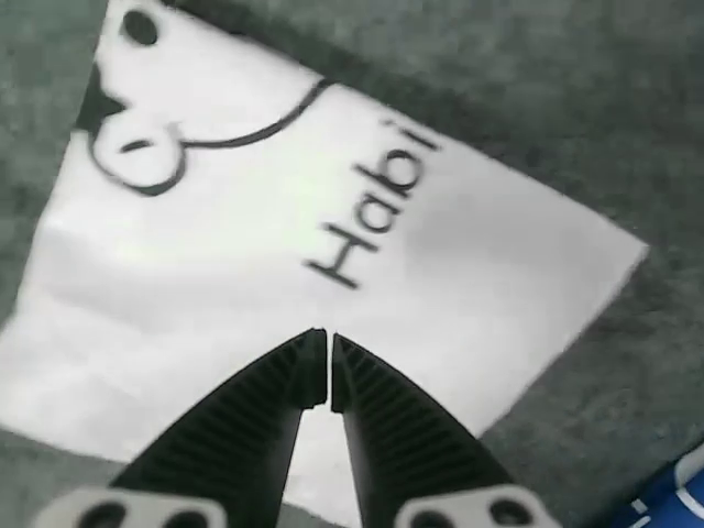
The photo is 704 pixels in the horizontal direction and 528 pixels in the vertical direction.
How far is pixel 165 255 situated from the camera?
186 millimetres

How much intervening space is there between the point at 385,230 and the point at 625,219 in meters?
0.088

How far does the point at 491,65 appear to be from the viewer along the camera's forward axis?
0.163 m

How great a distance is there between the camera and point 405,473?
0.085 metres

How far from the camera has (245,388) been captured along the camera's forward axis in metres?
0.106

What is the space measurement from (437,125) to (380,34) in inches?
1.36

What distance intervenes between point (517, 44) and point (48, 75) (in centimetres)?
15.3

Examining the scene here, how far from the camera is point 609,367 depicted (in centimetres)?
20.6

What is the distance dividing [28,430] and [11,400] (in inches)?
0.64

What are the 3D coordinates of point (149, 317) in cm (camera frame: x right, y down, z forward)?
(-8.4, 2.1, 19.5)

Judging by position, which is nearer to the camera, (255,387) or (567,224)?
(255,387)

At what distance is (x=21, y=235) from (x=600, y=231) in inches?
8.40

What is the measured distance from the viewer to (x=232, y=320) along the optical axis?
0.646 feet

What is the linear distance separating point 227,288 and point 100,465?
11.0 cm

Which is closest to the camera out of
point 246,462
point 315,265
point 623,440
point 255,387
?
point 246,462

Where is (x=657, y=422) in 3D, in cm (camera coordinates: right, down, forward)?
(12.8, 6.9, 21.7)

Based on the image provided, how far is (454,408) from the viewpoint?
213 mm

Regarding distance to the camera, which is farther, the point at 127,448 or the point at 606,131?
the point at 127,448

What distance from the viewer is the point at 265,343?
0.660 ft

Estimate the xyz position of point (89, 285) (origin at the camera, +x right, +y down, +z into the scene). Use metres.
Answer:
(-0.104, 0.008, 0.190)

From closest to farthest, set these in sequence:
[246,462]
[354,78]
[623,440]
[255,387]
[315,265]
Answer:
[246,462], [255,387], [354,78], [315,265], [623,440]

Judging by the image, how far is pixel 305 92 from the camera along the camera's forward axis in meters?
0.165

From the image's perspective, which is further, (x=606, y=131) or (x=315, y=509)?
(x=315, y=509)
